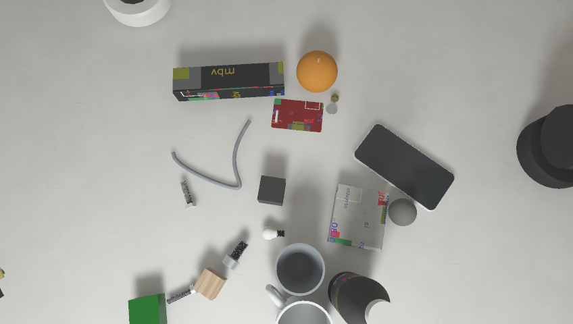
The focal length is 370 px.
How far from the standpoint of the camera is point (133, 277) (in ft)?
1.878

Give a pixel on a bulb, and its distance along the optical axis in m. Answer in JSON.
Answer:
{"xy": [271, 233], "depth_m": 0.567}

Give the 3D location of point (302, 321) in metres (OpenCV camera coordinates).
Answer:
(0.024, 0.239, 0.551)

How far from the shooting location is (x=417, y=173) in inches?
23.54

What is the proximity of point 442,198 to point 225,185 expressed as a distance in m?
0.349

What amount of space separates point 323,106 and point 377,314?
37.9cm

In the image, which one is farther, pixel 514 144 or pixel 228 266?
pixel 514 144

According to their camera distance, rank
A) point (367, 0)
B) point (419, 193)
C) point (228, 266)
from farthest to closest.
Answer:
point (367, 0), point (419, 193), point (228, 266)

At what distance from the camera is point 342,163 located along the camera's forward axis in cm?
61.2

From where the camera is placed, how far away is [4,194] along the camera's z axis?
0.606 m

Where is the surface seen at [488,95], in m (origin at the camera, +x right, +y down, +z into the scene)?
(0.349, -0.115, 0.637)

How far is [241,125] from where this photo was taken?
0.630 meters

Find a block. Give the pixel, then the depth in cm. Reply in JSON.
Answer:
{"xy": [271, 190], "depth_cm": 56.4}

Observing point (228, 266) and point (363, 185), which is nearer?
point (228, 266)

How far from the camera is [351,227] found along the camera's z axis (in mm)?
564

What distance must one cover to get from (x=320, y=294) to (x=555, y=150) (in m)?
0.404

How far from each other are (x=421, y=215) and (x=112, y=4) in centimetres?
64.1

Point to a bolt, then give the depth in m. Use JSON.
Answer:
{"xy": [234, 256], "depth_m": 0.561}

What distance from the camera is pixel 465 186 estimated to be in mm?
600

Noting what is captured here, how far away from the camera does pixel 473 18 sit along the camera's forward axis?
673 mm
